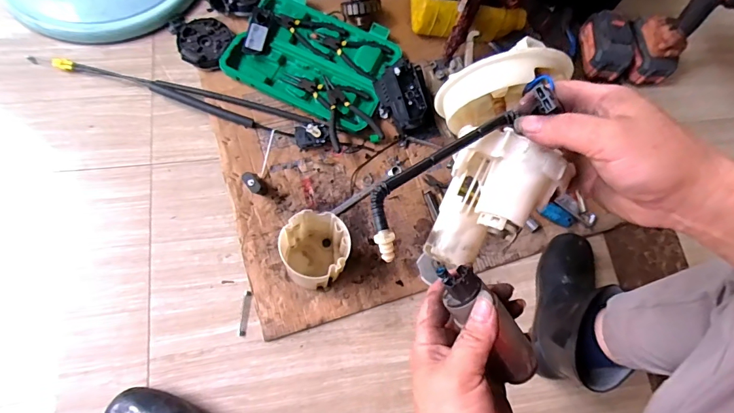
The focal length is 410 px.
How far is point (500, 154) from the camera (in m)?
0.30
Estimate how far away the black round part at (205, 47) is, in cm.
77.6
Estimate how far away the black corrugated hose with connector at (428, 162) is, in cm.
29.7
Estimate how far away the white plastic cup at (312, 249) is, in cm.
63.2
